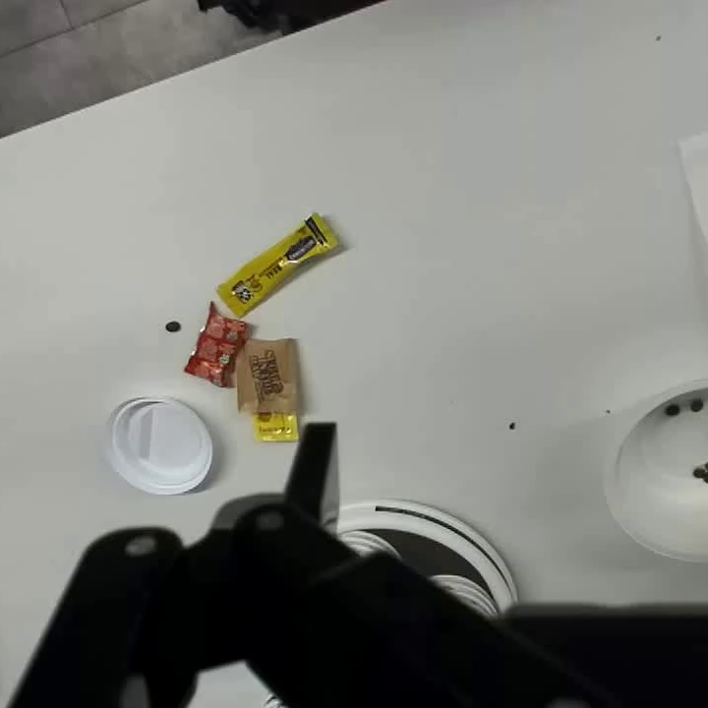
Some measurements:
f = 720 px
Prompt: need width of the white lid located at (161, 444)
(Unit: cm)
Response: 9.1

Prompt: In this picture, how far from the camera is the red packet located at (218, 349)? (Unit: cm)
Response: 57.7

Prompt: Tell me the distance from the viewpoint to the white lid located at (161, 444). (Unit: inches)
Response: 24.5

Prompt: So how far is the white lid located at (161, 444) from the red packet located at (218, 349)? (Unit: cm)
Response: 11.1

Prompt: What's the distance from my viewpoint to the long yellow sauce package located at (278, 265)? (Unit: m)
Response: 0.545

